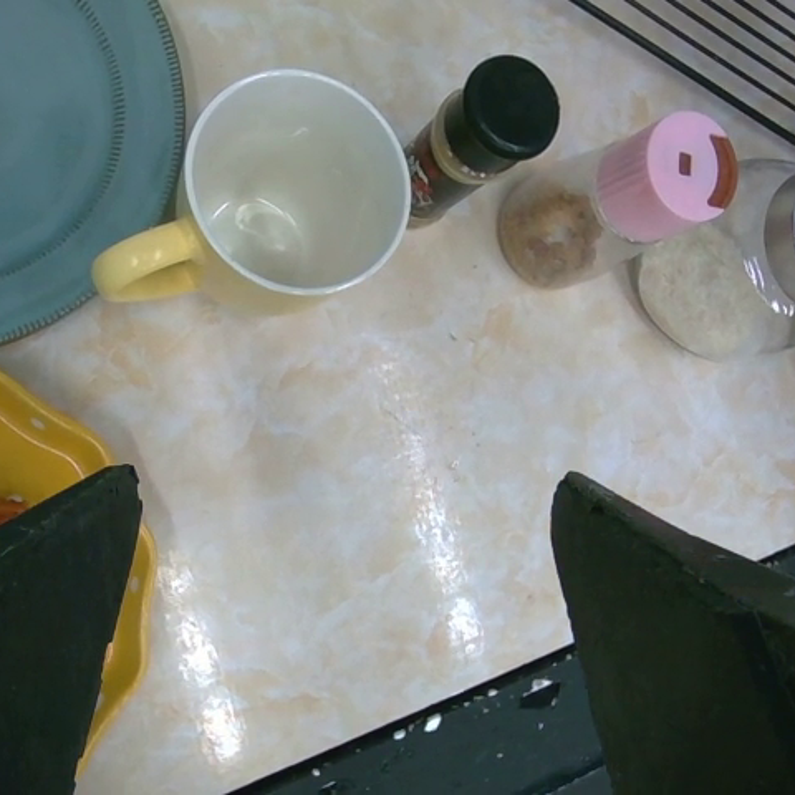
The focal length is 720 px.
Along the gripper's pointing direction, how far is the fingertip plane from the mug at pixel (295, 183)?
=> 7.7 inches
Along the gripper's pointing direction, how far is the fingertip plane from the blue plate at pixel (38, 232)?
=> 6.9 inches
Is it a move to the right to line the TCP up with the mug at pixel (295, 183)? True or false?
=> false
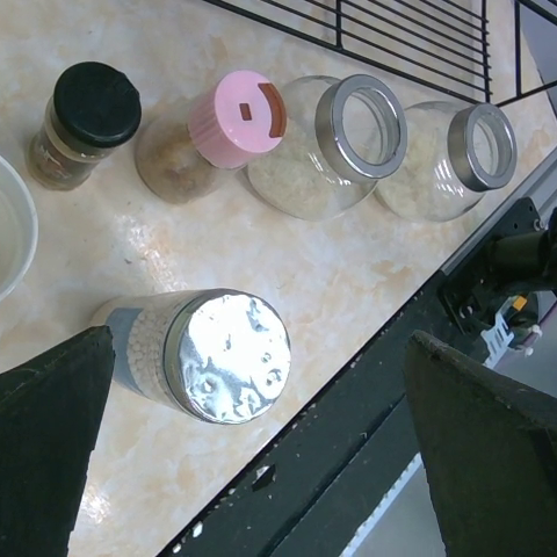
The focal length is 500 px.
Along the gripper's pointing direction, how far is the fingertip plane from the silver-lidded jar?
=> 1.2 inches
Is it a move to the right to line the TCP up with the silver-lidded jar? True or false?
=> false
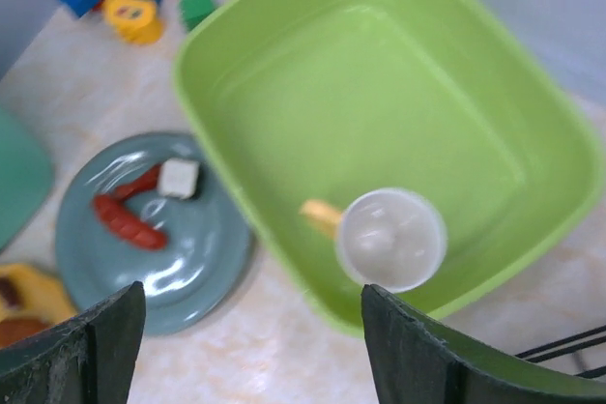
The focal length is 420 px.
Along the gripper's pointing direction, how far is the fingertip plane from the small white cube?
=> 9.6 inches
Is it a move to the right to line the TCP up with the small white cube? True or false?
=> false
